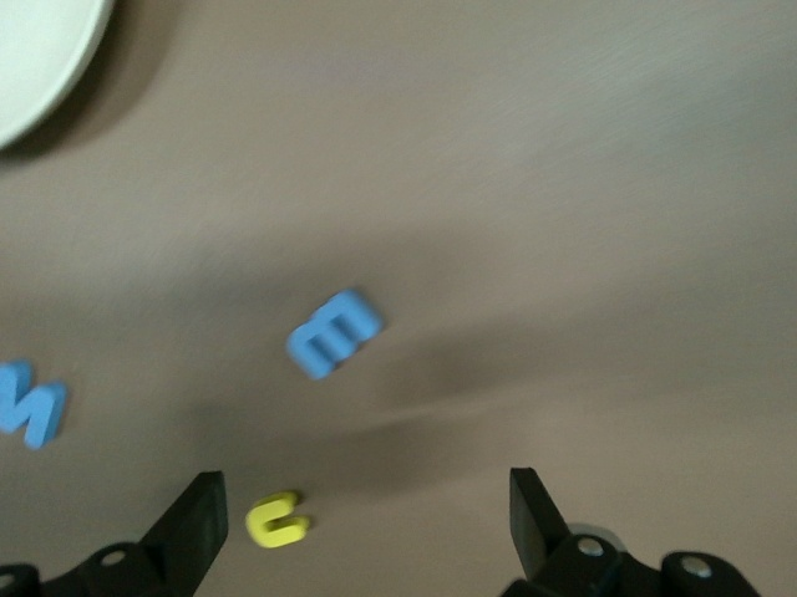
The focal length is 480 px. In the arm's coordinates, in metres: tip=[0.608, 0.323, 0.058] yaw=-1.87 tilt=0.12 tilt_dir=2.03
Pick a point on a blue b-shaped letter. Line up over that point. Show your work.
Blue b-shaped letter: pixel (346, 322)
Going straight down, the gripper lands at: (387, 406)
Gap right in the image ≈ -0.016 m
Gap up in the image ≈ 0.040 m
Image right, in the arm's axes = (cos(yaw), sin(yaw)) = (cos(-1.87), sin(-1.87)) = (-0.295, -0.956)
Image up, in the arm's axes = (-sin(yaw), cos(yaw)) = (0.956, -0.295)
Move = gap right * image right + gap up * image up = -0.016 * (-0.295, -0.956) + 0.040 * (0.956, -0.295) = (0.043, 0.003) m
Target = tip + move = (0.608, 0.323) + (0.043, 0.003) = (0.651, 0.326) m
Distance to move = sqrt(0.043^2 + 0.003^2) = 0.043 m
Lined up to begin with (within 0.02 m)? 0.043 >= 0.02, so no
